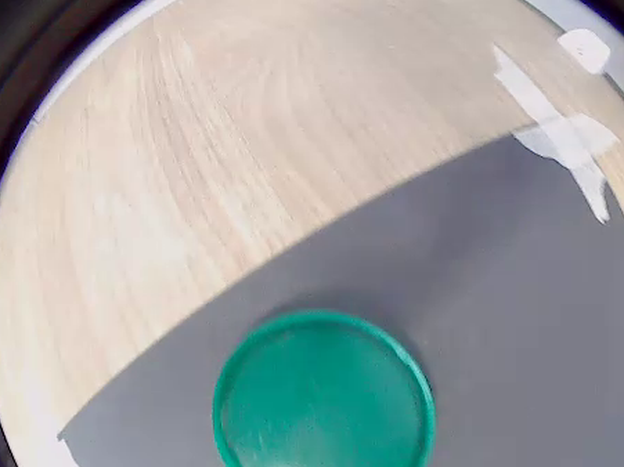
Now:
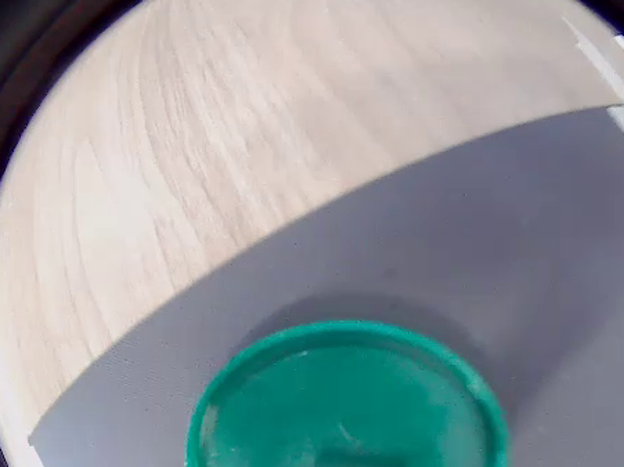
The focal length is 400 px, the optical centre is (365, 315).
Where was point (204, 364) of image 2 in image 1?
[224, 348]
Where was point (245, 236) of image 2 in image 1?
[247, 265]
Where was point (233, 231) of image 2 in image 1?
[239, 262]
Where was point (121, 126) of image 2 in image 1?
[147, 187]
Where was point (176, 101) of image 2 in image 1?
[189, 172]
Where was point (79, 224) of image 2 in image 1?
[123, 259]
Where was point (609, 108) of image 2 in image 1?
[515, 132]
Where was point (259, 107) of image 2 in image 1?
[248, 179]
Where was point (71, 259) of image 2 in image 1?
[117, 284]
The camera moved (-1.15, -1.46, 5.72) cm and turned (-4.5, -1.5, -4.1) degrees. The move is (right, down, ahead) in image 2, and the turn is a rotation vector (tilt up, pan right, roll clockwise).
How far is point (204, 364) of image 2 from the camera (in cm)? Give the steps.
Match in image 1: (224, 348)
Lens distortion: too large to triangulate
Depth by eye ≈ 9.1 cm
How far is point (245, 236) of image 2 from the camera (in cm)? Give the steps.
Match in image 1: (247, 265)
Lens distortion: too large to triangulate
Depth by eye ≈ 8.9 cm
